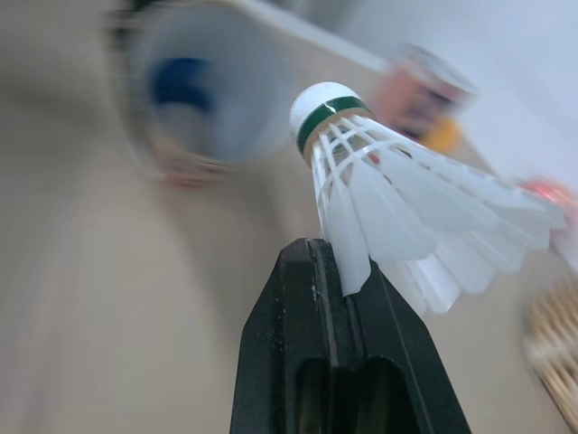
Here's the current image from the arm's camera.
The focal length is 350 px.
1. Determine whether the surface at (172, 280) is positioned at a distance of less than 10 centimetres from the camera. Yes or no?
no
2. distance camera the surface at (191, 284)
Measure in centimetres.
21.8
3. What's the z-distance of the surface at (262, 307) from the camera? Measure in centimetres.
6.7
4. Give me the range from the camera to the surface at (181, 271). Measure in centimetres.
22.1
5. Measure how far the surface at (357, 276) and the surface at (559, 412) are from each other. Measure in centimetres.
34.2
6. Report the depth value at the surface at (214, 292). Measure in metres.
0.222
